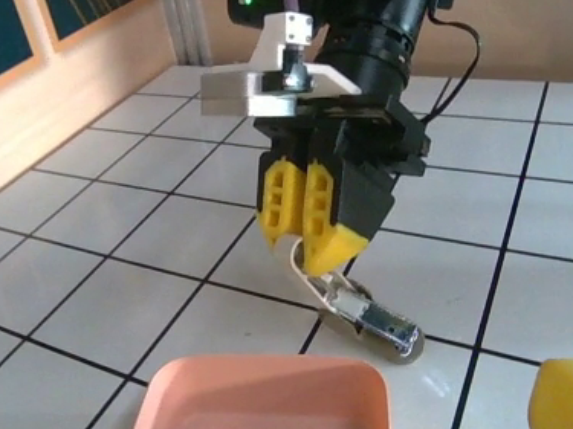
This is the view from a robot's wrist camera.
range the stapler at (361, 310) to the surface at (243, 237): 15.0 cm
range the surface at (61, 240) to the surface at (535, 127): 46.0 cm
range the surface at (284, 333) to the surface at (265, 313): 2.4 cm
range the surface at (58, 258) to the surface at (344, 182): 30.3 cm
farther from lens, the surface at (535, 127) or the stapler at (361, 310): the surface at (535, 127)
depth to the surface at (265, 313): 43.8 cm
